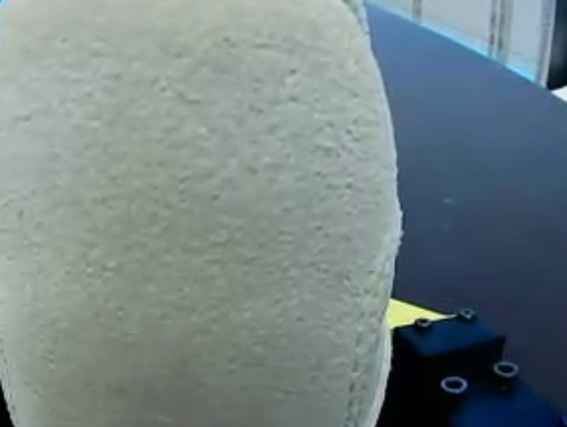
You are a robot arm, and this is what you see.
Given the spot at pixel <433, 87> and the spot at pixel <205, 49>, the farther one from the lens is the spot at pixel <433, 87>.
The vector from the spot at pixel <265, 283> to the spot at pixel <487, 3> has a length of 164 in.
From the lens, the spot at pixel <265, 283> is about 2 in away.
Between the spot at pixel <507, 195> and the spot at pixel <547, 51>, the lens is nearest to the spot at pixel <507, 195>.
Measured from the camera, the spot at pixel <487, 3> sits behind the spot at pixel <445, 419> by 125 in.
Straight-line distance, the spot at pixel <507, 195> to the spot at pixel <445, 419>: 8 in.
